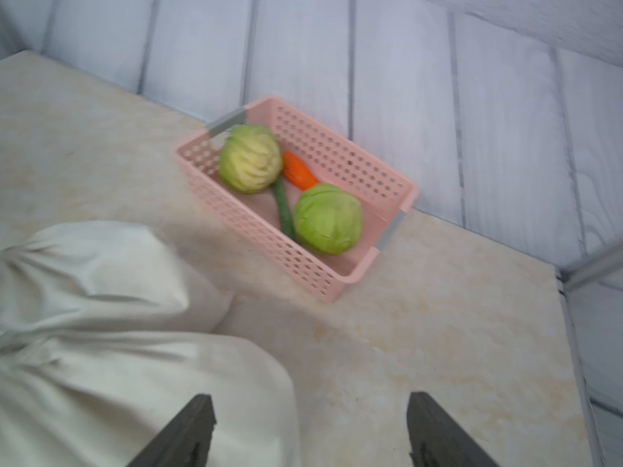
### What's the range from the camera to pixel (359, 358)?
310 millimeters

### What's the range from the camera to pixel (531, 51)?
331 millimeters

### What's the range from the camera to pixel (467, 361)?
334 millimeters

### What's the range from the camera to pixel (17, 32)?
535 millimeters

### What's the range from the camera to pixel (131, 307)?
189 millimeters

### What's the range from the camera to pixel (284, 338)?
308 millimeters

